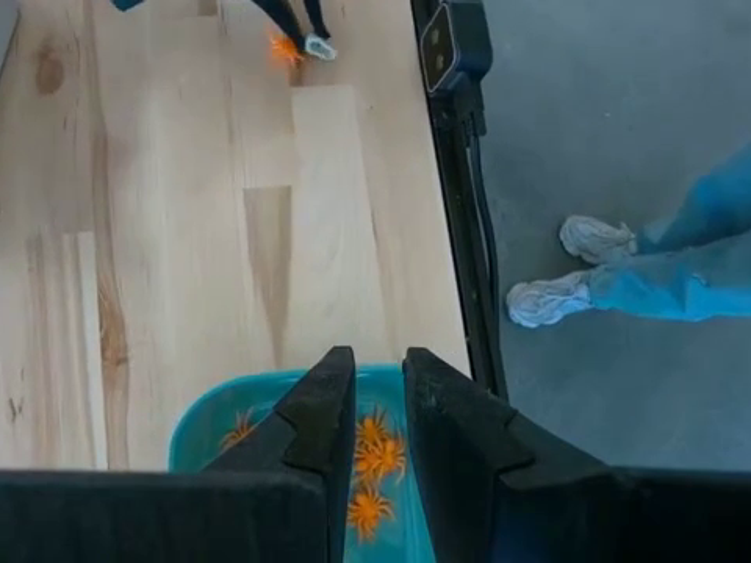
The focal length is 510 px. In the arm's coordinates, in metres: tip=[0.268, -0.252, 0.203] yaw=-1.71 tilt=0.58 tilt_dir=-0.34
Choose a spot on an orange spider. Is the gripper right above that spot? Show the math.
Orange spider: at (371, 509)
Going straight down, the gripper lands at: (312, 388)
Error right in the picture ~ 0.036 m
Error up in the picture ~ -0.070 m
Picture right, in the arm's axes = (cos(yaw), sin(yaw)) = (cos(-1.71), sin(-1.71)) = (-0.139, -0.990)
Picture up, in the arm's axes = (-sin(yaw), cos(yaw)) = (0.990, -0.139)
Move = error right * picture right + error up * picture up = 0.036 * (-0.139, -0.990) + (-0.070) * (0.990, -0.139) = (-0.074, -0.026) m
Target = tip + move = (0.268, -0.252) + (-0.074, -0.026) = (0.194, -0.278) m
Distance to move = sqrt((-0.074)**2 + (-0.026)**2) = 0.078 m
Lined up (within 0.02 m)? 0.078 >= 0.02, so no
